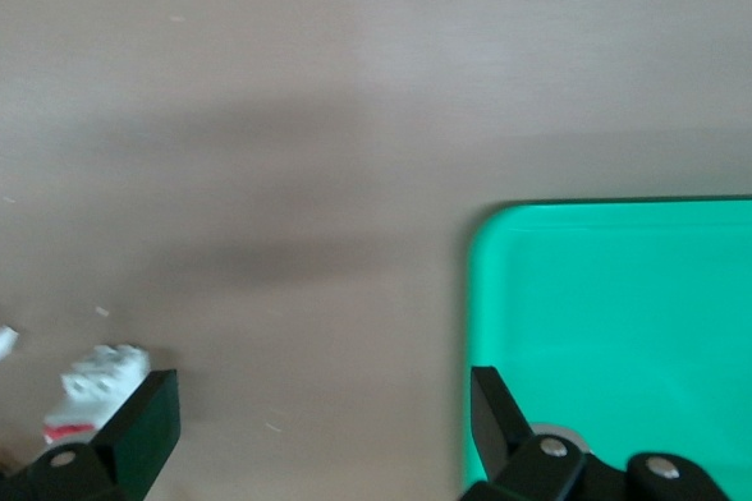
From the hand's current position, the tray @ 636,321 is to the right.
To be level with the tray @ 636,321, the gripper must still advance 18.5 cm.
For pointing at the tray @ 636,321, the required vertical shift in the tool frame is down.
